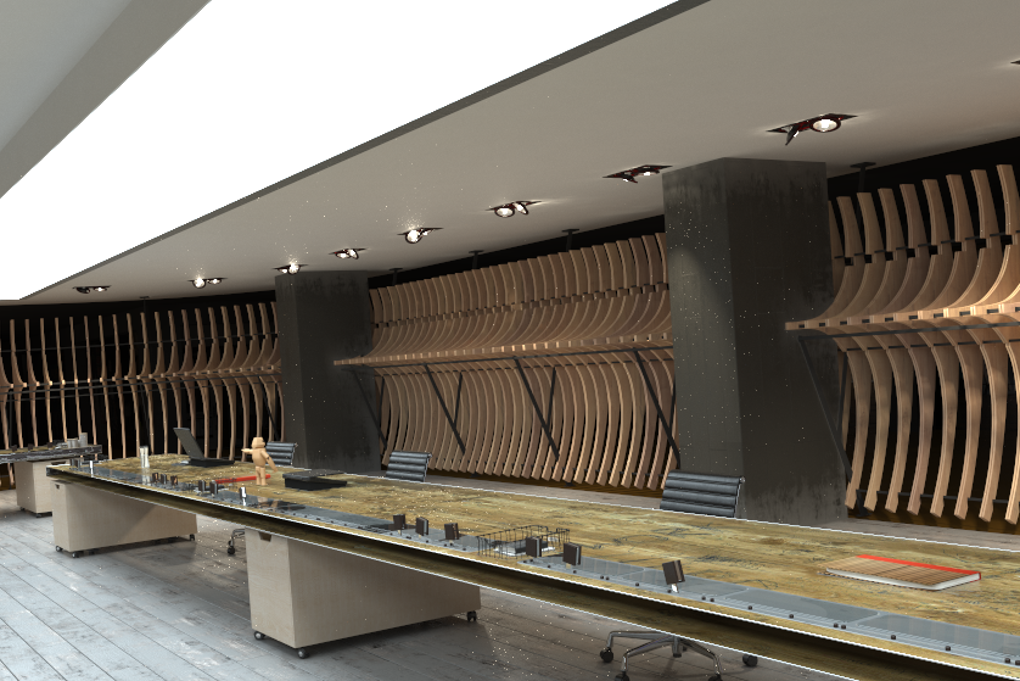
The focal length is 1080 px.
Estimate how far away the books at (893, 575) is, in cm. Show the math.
Edges: (829, 562), (968, 582)
True size ≈ 39.4 cm
Apparent size = √((968 - 829)² + (582 - 562)²) = 140 px
Depth = focal length × true size / apparent size = 1080 × 39.4 / 140 = 303.9 cm
